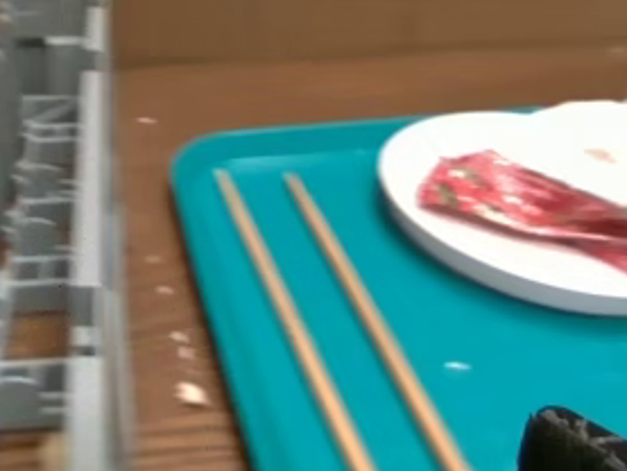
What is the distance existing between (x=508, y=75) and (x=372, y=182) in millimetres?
231

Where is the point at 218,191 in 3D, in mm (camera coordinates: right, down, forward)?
(-58, -26, 438)

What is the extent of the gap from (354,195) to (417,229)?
62mm

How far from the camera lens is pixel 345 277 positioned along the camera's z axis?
0.379 m

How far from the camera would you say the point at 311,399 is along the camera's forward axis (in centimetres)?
31.7

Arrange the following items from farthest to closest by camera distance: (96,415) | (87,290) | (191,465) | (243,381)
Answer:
1. (243,381)
2. (191,465)
3. (87,290)
4. (96,415)

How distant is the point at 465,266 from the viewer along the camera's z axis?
38.6 cm

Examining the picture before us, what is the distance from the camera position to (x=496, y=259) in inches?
15.85

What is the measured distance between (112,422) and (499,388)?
19.3cm

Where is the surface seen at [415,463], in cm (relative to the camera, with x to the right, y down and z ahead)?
(3.7, 8.6, 30.0)

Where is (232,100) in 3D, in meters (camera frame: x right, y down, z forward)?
(-0.062, -0.102, 0.551)

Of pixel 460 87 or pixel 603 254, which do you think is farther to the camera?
pixel 460 87

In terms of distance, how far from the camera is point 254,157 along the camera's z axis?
18.59 inches

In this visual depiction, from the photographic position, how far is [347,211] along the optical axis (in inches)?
17.11

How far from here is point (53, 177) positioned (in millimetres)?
389

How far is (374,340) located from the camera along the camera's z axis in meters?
0.349

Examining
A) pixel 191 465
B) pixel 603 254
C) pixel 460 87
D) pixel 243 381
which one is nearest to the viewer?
pixel 191 465

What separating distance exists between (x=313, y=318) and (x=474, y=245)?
0.339 ft

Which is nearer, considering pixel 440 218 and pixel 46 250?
pixel 46 250

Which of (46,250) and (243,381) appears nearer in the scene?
(243,381)

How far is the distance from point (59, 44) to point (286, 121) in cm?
16.8

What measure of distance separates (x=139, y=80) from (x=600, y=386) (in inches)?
15.30

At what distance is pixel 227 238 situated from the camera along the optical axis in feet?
1.318
